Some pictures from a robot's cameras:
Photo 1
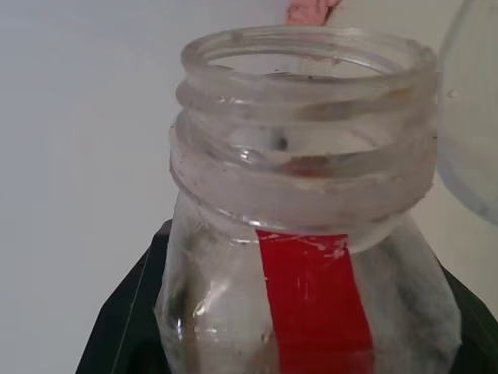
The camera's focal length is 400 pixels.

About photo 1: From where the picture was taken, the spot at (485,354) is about 6 cm away.
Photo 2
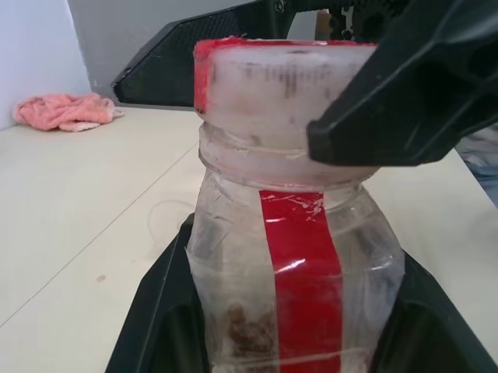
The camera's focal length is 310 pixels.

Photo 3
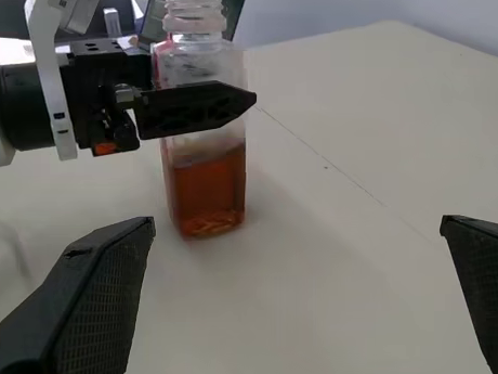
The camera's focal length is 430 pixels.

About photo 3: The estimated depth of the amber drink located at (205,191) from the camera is 29 cm.
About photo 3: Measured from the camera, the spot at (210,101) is 24 cm away.
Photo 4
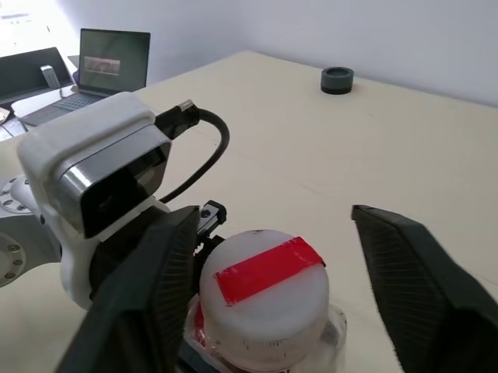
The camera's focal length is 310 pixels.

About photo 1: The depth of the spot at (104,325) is 6 cm.
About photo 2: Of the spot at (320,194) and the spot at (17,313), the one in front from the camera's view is the spot at (320,194).
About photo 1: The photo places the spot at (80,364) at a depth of 6 cm.
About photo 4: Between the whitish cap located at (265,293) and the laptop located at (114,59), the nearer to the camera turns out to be the whitish cap.
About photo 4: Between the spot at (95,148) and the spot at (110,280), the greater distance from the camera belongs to the spot at (95,148).
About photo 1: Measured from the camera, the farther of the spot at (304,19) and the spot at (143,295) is the spot at (304,19).
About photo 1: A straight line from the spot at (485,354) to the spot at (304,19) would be 68 cm long.
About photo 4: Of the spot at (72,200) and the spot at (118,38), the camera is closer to the spot at (72,200).
